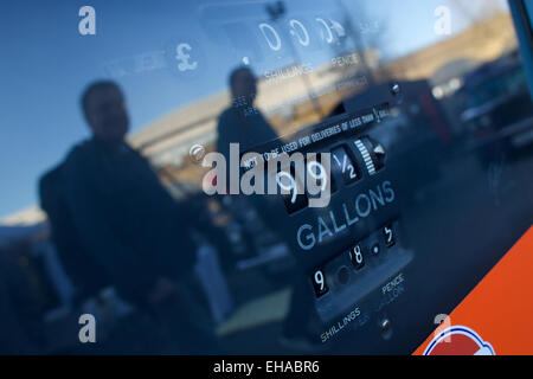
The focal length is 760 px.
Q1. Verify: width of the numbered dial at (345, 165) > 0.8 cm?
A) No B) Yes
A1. B) Yes

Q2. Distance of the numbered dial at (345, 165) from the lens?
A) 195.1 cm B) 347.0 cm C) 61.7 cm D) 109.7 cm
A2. C) 61.7 cm

